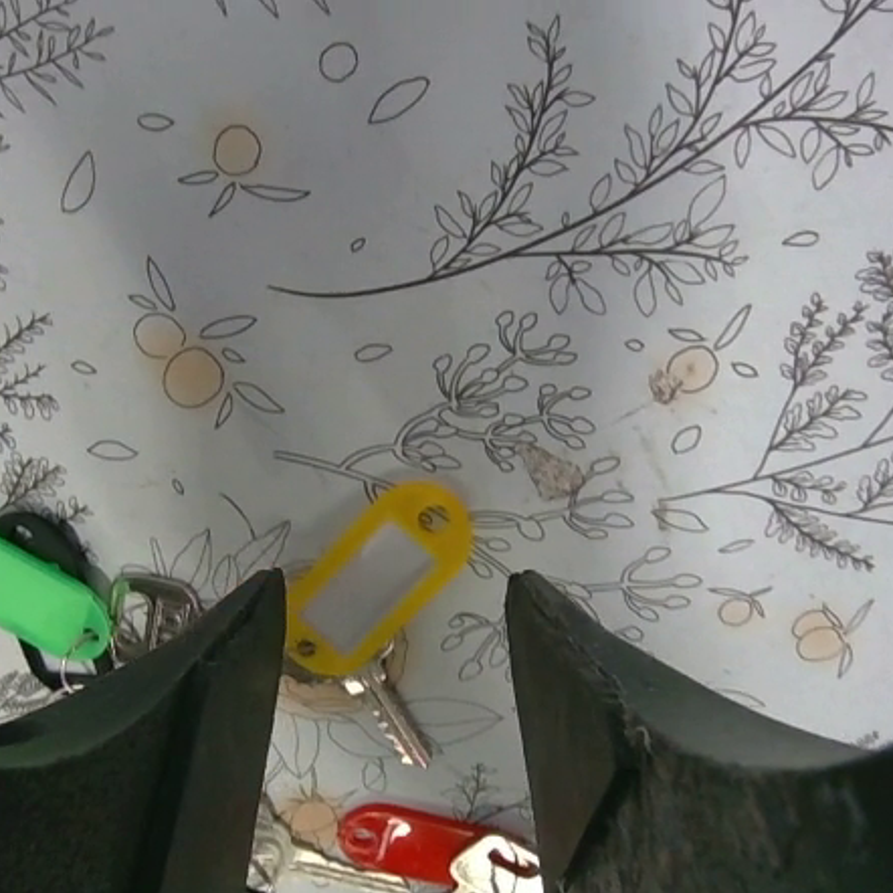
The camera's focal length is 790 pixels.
(1) To crop the yellow-tagged key located at (405, 546) out of the photo while keeping the red key located at (390, 839), which edge should you trim from: top or bottom?
Solution: Top
(2) In top-left-origin pixel coordinates, is the y of the yellow-tagged key located at (405, 546) minus the y of the red key located at (390, 839) negative or positive?
Solution: Negative
